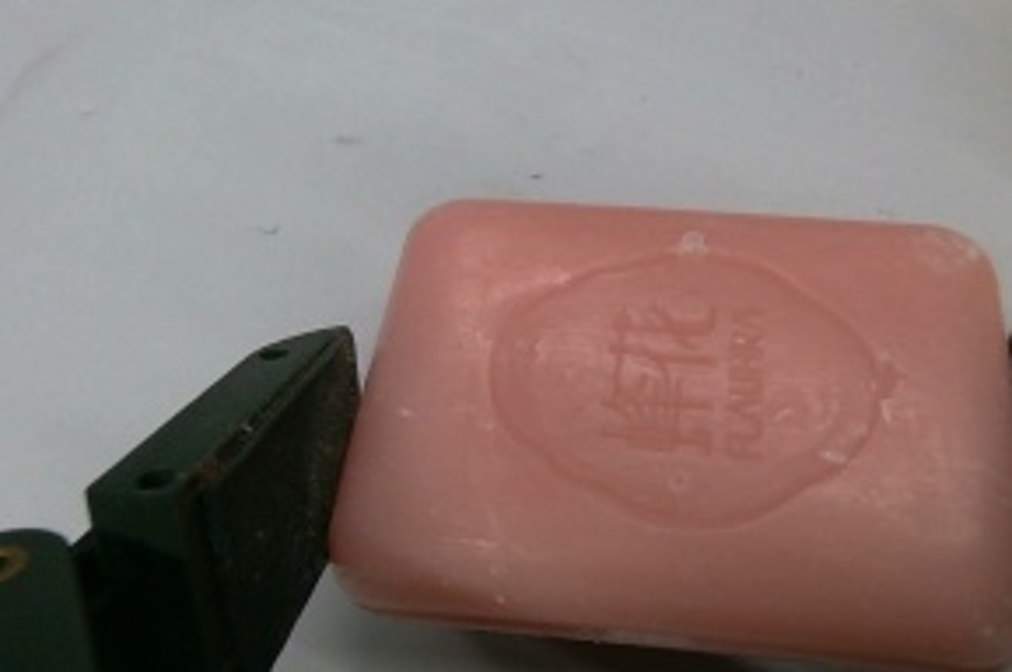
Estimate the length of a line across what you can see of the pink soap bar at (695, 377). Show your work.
True size ~ 5.0 cm
Edges: (677, 644), (707, 215)
Size in the image = sqrt((707 - 677)**2 + (644 - 215)**2) = 430 px
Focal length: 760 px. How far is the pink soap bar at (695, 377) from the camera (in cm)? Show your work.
Distance = focal length * true size / size in the image = 760 * 5.0 / 430 = 8.8 cm
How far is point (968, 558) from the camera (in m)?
0.07
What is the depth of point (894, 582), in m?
0.08
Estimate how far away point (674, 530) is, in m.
0.08
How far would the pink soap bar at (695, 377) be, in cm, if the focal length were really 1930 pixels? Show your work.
Distance = focal length * true size / size in the image = 1930 * 5.0 / 430 = 22.4 cm
